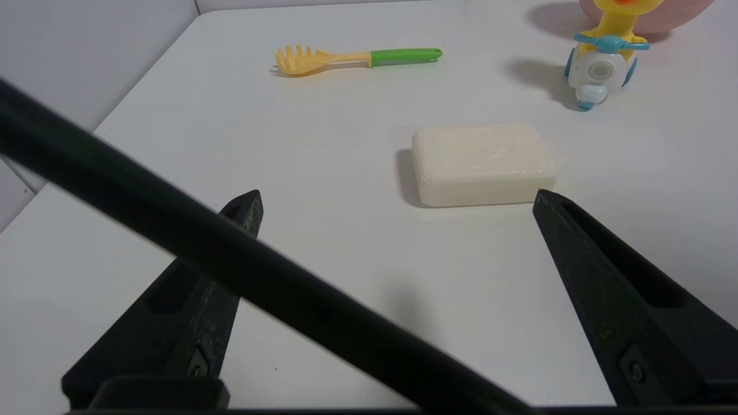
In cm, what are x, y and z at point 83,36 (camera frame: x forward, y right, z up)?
(32.8, -25.3, 15.5)

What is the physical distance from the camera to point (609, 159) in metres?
0.272

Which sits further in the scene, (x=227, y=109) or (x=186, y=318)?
(x=227, y=109)

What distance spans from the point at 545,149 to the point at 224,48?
0.390 m

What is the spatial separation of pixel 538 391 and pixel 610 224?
0.401 ft

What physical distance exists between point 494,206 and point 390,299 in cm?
9.7

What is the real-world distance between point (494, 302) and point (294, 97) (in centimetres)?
26.3

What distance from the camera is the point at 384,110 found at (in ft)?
1.088

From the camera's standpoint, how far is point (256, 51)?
44.2cm

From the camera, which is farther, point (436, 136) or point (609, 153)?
point (609, 153)

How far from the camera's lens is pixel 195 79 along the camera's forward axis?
39.3 centimetres

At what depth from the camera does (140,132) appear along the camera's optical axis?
0.323 meters

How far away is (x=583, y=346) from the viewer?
174 millimetres

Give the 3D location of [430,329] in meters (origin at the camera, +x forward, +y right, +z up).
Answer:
(0.184, 0.031, -0.059)

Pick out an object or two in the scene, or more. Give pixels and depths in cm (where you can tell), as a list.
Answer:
- black cable (241, 276)
- duck toy (602, 64): 29.5 cm

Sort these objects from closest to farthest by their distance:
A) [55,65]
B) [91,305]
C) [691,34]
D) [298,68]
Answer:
[91,305] < [55,65] < [298,68] < [691,34]

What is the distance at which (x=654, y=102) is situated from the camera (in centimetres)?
32.4

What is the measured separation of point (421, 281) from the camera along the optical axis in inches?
8.03
